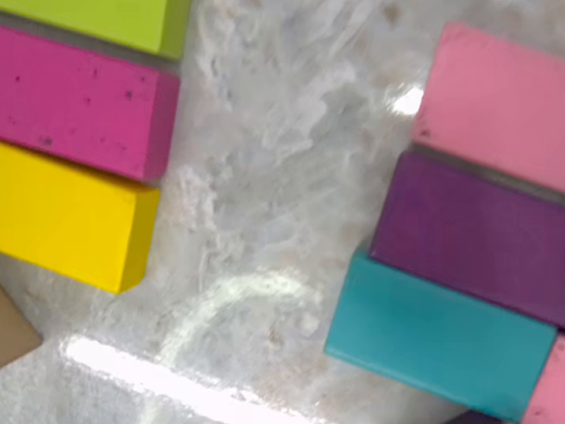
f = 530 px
<question>To grasp the teal block seen at x=417, y=332, what opening width is needed?</question>
<answer>1 inch</answer>
<question>Give me the range from the camera to the matt pink block seen at x=559, y=125.
[1] 5 inches [2] 11 inches</question>
<answer>[1] 5 inches</answer>
